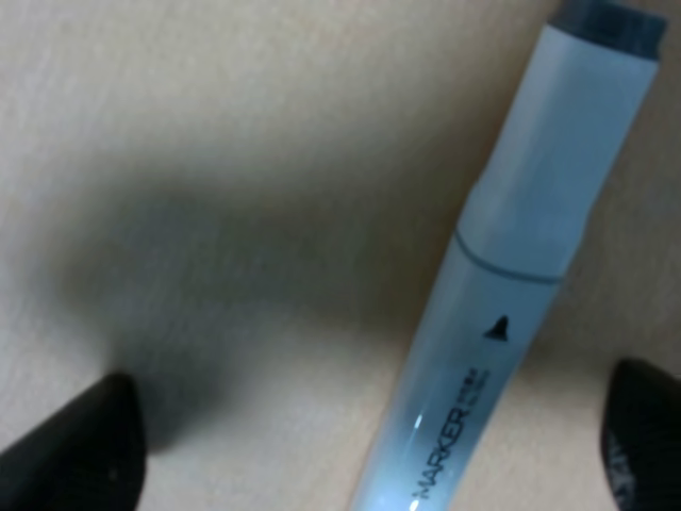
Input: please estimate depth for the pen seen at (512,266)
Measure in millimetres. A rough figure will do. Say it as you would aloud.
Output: Ninety-four millimetres
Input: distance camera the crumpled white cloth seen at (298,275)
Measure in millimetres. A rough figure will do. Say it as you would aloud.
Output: Not in this picture
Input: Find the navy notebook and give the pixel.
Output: Not in frame
